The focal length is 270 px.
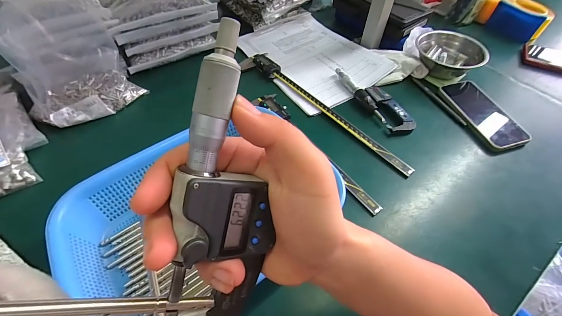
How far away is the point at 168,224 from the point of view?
0.130m

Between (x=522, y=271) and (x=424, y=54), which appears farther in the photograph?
(x=424, y=54)

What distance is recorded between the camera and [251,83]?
54.0 cm

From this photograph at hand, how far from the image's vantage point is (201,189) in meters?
0.122

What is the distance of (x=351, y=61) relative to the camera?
55.6 cm

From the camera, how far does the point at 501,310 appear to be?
12.01 inches

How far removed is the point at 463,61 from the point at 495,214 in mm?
303

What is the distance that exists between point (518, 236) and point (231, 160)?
0.404 meters

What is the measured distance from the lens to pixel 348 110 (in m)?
0.488

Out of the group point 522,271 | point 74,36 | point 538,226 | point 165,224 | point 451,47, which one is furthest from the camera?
point 451,47

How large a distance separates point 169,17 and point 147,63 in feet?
0.321

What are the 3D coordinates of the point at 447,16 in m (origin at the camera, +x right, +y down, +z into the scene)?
(0.400, -0.339, 0.659)

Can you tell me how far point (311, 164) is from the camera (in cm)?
13.1

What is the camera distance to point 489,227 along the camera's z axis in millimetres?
367

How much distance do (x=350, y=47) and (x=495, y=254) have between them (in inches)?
17.48

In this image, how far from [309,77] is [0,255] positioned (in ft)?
1.715

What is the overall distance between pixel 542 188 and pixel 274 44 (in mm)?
525

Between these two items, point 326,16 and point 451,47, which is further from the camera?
point 326,16

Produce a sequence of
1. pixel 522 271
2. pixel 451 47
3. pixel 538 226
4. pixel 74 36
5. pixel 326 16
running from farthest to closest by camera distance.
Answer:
pixel 326 16 → pixel 451 47 → pixel 74 36 → pixel 538 226 → pixel 522 271

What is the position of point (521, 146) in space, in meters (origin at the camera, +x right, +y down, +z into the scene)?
(0.374, -0.017, 0.427)

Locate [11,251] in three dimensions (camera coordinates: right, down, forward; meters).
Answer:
(-0.328, 0.114, 0.334)

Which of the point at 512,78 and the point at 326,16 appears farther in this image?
the point at 326,16

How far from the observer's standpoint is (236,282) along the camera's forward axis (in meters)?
0.135
